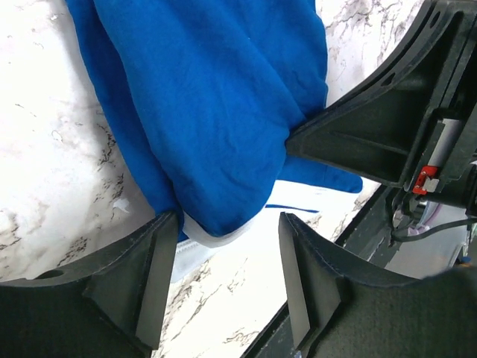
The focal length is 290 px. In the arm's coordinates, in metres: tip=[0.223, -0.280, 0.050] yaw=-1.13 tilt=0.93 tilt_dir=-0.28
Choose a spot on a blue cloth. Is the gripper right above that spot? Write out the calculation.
Blue cloth: pixel (204, 83)
Where the gripper would land: (214, 214)
Error right in the image ≈ 0.001 m
Error up in the image ≈ 0.067 m
Image right, in the arm's axes = (cos(yaw), sin(yaw)) = (cos(-1.13), sin(-1.13)) = (0.427, -0.904)
Image up, in the arm's axes = (-sin(yaw), cos(yaw)) = (0.904, 0.427)
Move = error right × image right + error up × image up = 0.001 × (0.427, -0.904) + 0.067 × (0.904, 0.427) = (0.061, 0.028) m
Goal = tip + move = (0.223, -0.280) + (0.061, 0.028) = (0.284, -0.252) m
Distance to move = √(0.061² + 0.028²) = 0.067 m
Lined up (within 0.02 m)? 0.067 ≥ 0.02, so no
